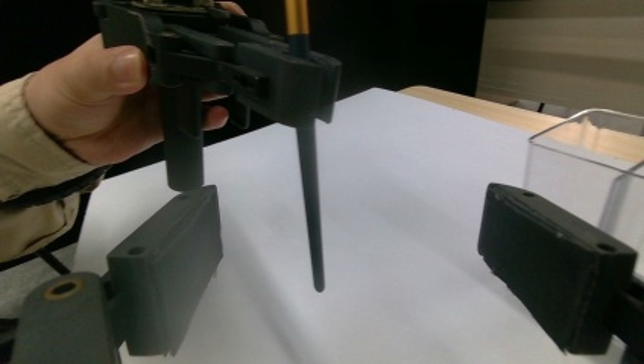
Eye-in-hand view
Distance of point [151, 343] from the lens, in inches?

Maybe 2.6 in.

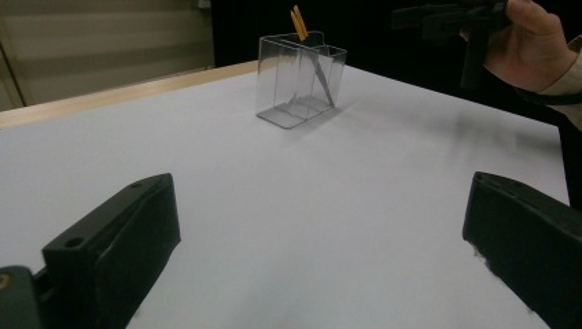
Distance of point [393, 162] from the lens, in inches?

Maybe 13.6 in.

